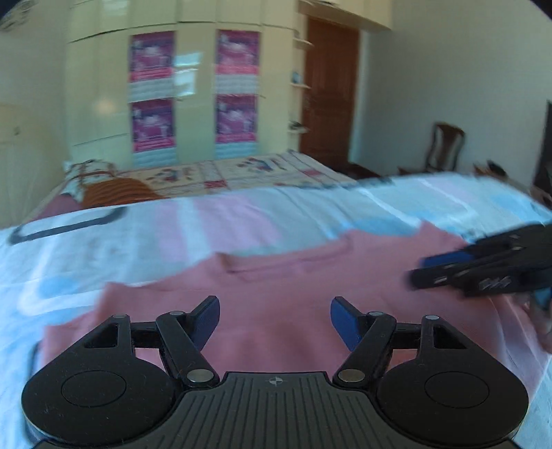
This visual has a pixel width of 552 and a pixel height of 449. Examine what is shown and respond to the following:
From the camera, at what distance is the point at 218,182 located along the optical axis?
4.470ft

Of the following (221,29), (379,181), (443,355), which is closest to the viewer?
(443,355)

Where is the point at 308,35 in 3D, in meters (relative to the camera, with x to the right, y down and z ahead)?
(0.369, -2.397, 2.322)

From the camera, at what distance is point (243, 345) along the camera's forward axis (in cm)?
18.2

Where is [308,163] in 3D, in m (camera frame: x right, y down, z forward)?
(0.223, -0.530, 1.737)

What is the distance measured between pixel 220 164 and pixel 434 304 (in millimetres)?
1655

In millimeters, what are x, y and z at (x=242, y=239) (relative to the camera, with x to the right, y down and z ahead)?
(-42, 0, 313)

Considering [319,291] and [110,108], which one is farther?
[110,108]

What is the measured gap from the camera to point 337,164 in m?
3.42

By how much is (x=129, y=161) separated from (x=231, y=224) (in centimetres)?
211.0

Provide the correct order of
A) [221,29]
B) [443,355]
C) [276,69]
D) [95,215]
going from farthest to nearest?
[276,69] → [221,29] → [95,215] → [443,355]

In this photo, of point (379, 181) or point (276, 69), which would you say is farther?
point (276, 69)

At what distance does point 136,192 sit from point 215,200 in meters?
0.89

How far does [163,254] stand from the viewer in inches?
10.89

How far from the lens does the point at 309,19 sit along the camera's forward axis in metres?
2.20

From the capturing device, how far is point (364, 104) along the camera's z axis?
3.04m

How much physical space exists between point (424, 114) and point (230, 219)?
2.86 metres

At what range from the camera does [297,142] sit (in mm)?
2865

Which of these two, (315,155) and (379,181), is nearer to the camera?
(379,181)

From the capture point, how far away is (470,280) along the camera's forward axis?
6.28 inches

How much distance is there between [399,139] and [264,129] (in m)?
1.64

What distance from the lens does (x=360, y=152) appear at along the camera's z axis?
3365 mm

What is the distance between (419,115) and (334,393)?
3095 mm
